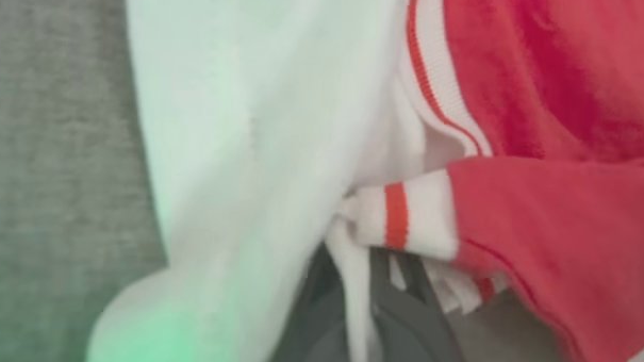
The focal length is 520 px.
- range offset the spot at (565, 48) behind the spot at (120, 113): 5.8 cm
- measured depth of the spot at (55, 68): 8.7 cm
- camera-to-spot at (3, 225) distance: 8.0 cm
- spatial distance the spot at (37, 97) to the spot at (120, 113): 1.2 cm
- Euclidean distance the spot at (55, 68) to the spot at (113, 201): 2.4 cm
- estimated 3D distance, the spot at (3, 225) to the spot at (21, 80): 2.3 cm
